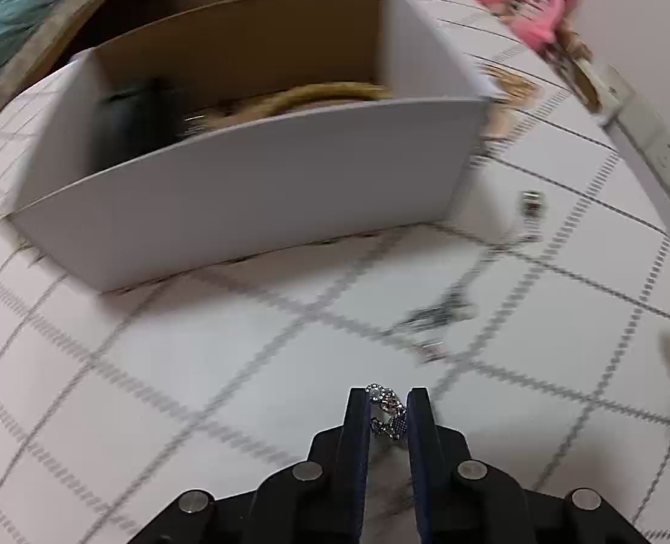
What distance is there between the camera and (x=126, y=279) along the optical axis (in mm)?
153

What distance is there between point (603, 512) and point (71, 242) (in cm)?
18.0

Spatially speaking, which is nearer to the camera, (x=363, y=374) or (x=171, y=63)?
(x=363, y=374)

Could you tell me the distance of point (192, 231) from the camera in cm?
13.6

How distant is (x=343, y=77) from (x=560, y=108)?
151mm

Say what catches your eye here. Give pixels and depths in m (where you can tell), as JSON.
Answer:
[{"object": "gold bracelet", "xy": [317, 92]}, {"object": "silver chain necklace", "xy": [386, 411]}, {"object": "small clasp", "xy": [530, 202], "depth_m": 0.168}, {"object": "white cardboard box", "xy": [261, 192], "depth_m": 0.126}]

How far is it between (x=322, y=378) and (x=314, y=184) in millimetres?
71

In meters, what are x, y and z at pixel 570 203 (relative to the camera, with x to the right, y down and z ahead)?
(0.126, -0.040, 0.171)

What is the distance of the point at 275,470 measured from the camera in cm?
12.2

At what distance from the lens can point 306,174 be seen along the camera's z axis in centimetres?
12.3

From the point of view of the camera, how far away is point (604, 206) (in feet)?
0.558

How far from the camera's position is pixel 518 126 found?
0.199 metres

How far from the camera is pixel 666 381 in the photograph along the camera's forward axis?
0.402 feet

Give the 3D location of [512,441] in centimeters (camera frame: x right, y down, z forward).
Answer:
(6.7, 6.5, 12.1)

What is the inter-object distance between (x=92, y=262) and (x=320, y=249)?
10.1cm

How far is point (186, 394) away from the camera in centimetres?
13.6

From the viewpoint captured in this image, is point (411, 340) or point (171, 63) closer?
point (411, 340)

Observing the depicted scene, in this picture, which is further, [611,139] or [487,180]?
[611,139]
